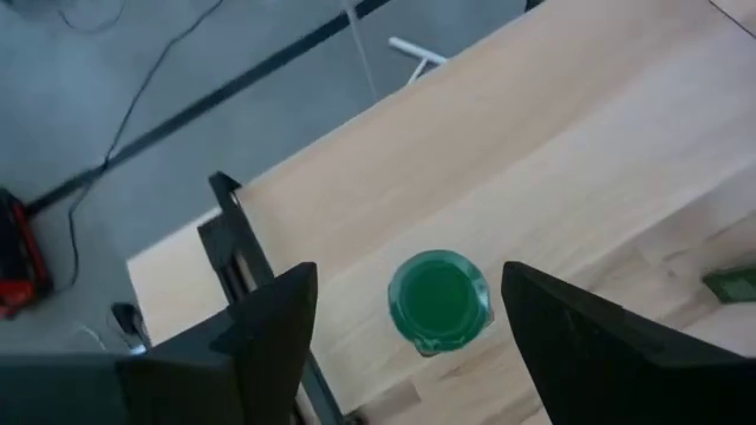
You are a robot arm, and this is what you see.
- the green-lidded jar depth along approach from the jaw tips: 4.7 centimeters
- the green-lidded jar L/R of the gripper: right
